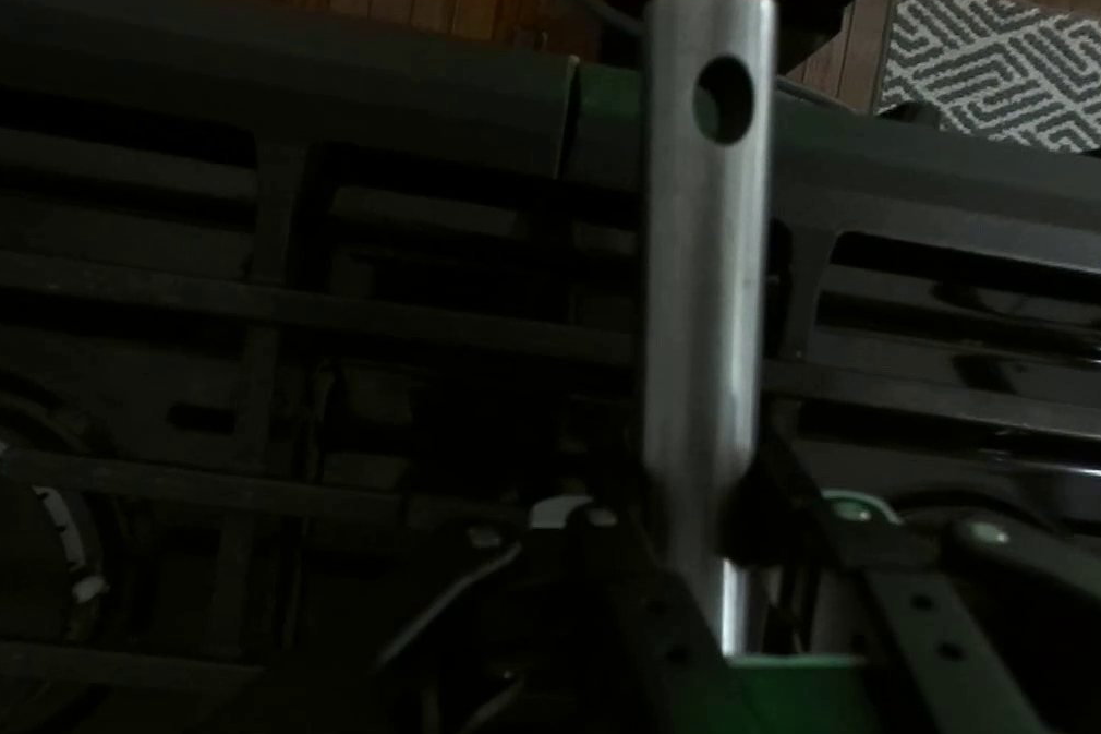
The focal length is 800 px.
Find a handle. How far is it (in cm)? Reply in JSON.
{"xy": [706, 273], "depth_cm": 15.2}
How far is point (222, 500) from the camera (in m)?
0.211
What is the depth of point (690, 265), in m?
0.152
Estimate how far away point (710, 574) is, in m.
0.160
